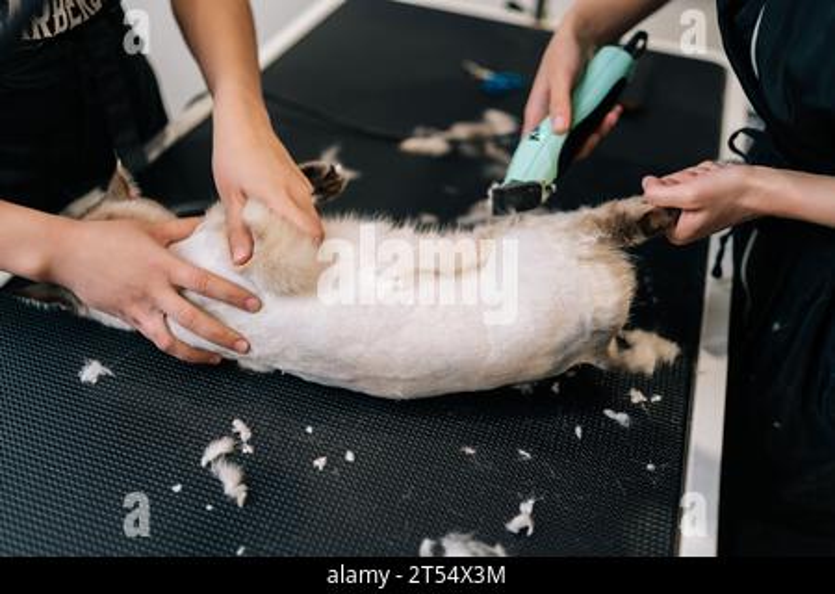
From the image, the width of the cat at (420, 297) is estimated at 12.4 centimetres.
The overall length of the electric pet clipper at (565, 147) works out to 19.2 centimetres.
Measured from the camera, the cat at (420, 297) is 84.4 centimetres away.
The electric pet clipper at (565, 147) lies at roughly 96.8 centimetres from the camera.
